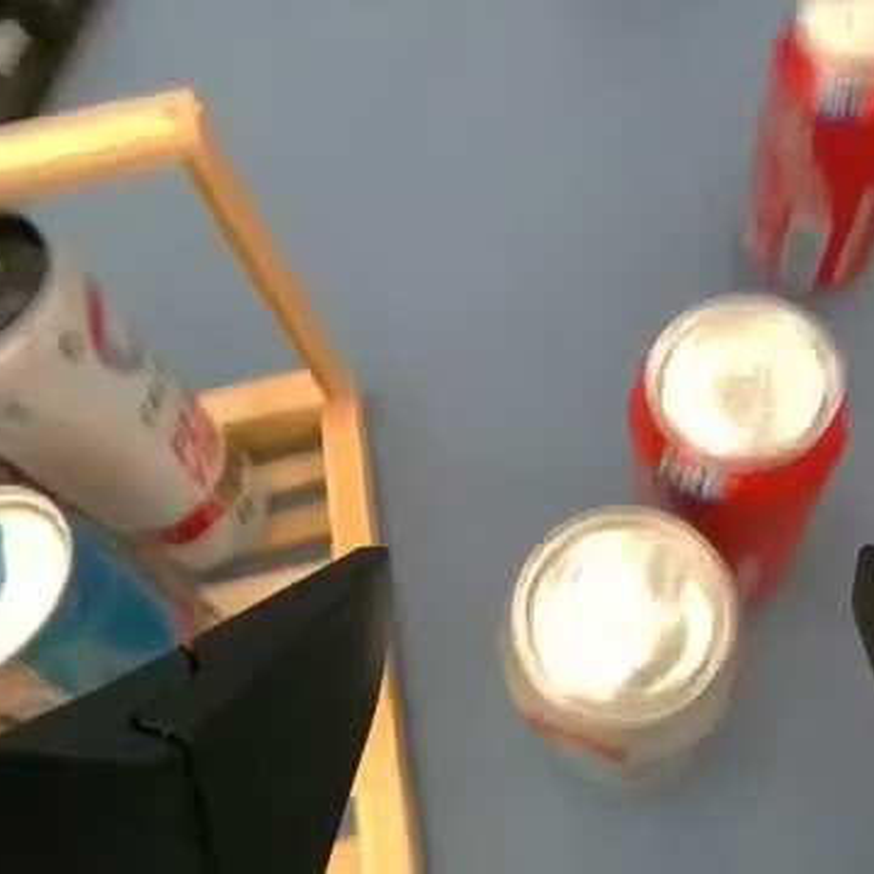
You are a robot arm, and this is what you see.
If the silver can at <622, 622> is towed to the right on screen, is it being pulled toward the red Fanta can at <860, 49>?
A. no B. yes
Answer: B
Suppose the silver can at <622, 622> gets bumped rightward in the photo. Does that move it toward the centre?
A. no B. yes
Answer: A
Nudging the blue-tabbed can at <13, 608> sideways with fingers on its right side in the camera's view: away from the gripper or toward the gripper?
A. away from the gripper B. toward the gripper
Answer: A
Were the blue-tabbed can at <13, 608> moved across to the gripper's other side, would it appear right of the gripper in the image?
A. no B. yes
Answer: B
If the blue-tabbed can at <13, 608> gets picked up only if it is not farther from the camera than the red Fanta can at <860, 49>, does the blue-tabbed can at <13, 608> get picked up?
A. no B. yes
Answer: B
